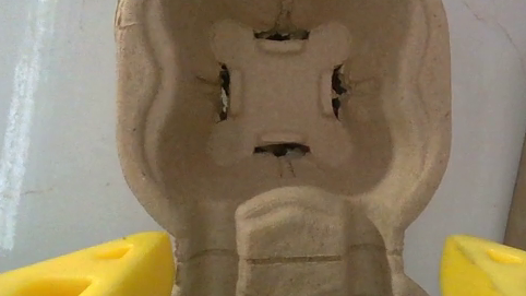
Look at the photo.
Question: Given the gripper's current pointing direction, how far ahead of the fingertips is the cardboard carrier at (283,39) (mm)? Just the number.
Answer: 100

